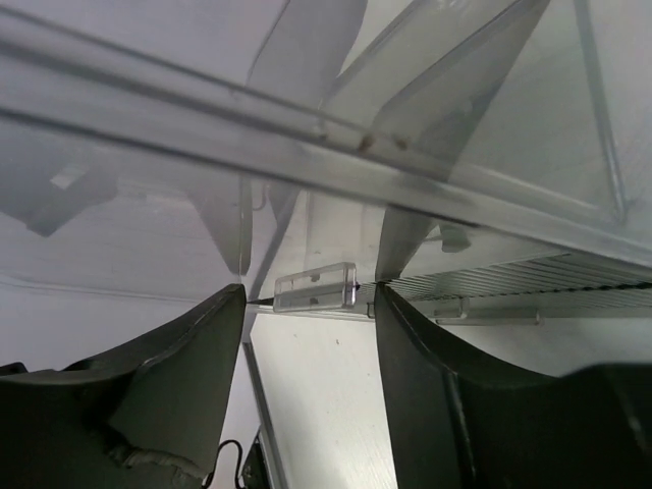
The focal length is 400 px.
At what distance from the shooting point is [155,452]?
7.4cm

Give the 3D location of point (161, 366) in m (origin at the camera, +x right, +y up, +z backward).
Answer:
(-0.032, -0.022, -0.077)

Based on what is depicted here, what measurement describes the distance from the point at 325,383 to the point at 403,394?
1.278ft

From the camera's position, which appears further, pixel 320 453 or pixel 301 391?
pixel 301 391

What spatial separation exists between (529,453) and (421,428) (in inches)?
1.44

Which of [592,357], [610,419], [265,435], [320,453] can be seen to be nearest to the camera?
[610,419]

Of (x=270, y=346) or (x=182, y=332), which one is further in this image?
(x=270, y=346)

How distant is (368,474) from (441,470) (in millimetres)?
343

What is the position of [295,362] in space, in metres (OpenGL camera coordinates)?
(-0.042, -0.153, -0.548)

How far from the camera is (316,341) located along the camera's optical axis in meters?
0.50

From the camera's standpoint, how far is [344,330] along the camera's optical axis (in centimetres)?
44.8

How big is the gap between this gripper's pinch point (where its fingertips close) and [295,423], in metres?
0.42

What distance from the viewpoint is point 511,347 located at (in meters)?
0.26

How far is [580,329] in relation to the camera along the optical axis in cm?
22.2

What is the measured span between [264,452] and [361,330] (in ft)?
1.00

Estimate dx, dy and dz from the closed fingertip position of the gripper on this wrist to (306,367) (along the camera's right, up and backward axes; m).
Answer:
(-0.020, -0.135, -0.370)

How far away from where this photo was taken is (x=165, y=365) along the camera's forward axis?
0.256ft

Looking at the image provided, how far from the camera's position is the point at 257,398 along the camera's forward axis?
2.136ft

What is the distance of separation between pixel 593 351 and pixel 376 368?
0.670ft

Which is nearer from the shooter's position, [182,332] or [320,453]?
[182,332]

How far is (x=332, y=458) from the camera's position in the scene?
428 millimetres

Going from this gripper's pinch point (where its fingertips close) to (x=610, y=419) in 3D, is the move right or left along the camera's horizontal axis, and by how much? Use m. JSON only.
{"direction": "right", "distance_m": 0.029}

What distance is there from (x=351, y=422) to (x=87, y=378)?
0.38 metres

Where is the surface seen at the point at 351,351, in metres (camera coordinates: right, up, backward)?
(0.027, -0.109, -0.428)

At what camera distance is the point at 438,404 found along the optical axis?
0.07m

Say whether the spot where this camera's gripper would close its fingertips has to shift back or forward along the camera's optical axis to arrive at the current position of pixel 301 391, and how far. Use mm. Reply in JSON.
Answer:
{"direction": "forward", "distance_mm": 371}

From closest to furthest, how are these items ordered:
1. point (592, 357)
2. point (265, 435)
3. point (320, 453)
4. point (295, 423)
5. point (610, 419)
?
point (610, 419) → point (592, 357) → point (320, 453) → point (295, 423) → point (265, 435)
